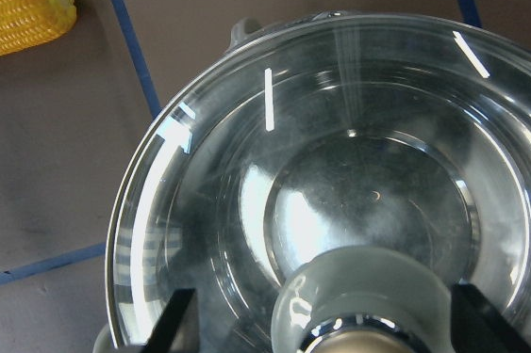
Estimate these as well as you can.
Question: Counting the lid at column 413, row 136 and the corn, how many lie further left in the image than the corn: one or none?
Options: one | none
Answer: none

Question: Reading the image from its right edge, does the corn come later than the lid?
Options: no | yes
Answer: yes

